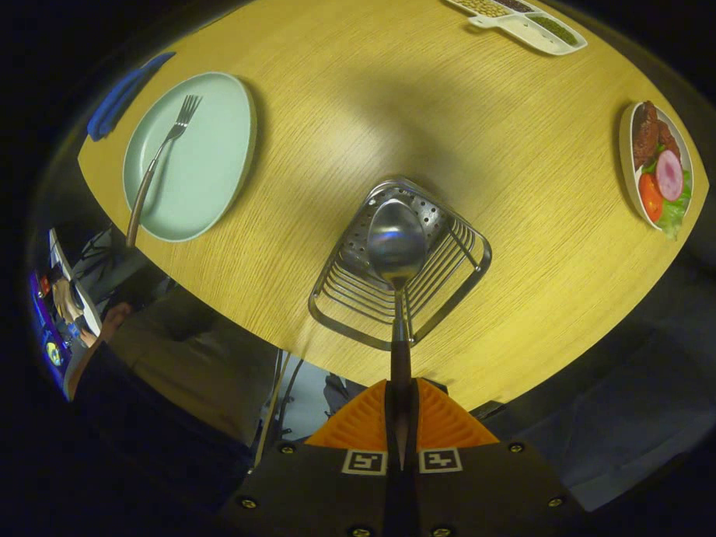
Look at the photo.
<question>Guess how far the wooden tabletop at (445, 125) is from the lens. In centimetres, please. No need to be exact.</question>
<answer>Maybe 17 cm.</answer>
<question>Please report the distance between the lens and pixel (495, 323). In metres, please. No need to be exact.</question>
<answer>Approximately 0.25 m.</answer>
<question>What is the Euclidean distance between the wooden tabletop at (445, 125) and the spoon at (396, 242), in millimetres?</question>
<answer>They're about 122 mm apart.</answer>
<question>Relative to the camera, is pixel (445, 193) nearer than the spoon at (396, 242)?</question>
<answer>no</answer>
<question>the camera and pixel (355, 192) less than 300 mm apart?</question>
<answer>yes</answer>
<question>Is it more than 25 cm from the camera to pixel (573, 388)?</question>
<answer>yes</answer>
